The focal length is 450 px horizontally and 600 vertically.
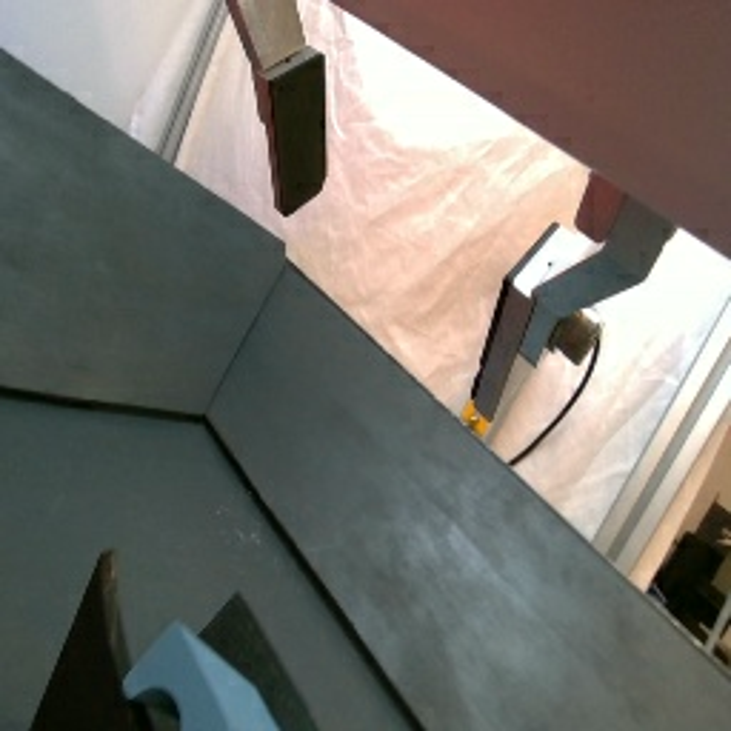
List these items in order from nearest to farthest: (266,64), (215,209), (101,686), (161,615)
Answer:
(266,64)
(101,686)
(161,615)
(215,209)

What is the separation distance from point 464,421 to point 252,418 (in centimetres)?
24.5

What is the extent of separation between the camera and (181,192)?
491 mm

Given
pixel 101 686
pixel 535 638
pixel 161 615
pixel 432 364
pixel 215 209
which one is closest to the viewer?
pixel 101 686

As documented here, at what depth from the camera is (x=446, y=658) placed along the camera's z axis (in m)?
0.354

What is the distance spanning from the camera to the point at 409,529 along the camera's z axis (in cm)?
41.3

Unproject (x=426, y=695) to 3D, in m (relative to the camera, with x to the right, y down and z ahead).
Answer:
(0.053, 0.188, 0.340)

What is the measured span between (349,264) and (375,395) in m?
0.202

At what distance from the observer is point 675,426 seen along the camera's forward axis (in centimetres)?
45.9

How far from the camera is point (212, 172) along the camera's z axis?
833mm

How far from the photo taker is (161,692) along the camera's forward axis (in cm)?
15.8

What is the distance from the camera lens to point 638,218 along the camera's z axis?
0.084m

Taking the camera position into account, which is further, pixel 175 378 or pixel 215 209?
pixel 215 209

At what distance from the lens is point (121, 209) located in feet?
1.396

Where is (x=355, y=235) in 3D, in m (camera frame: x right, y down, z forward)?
(-0.002, -0.143, 0.644)

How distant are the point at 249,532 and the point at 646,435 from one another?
0.419m

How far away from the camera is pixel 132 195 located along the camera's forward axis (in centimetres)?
43.7

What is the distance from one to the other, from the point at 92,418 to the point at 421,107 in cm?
49.5

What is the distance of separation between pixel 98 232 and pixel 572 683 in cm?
49.2

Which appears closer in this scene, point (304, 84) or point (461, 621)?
point (304, 84)

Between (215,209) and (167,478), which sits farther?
(215,209)

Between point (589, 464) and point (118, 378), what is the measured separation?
1.622 feet

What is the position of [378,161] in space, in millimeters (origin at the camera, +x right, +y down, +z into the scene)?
(30, -222, 637)
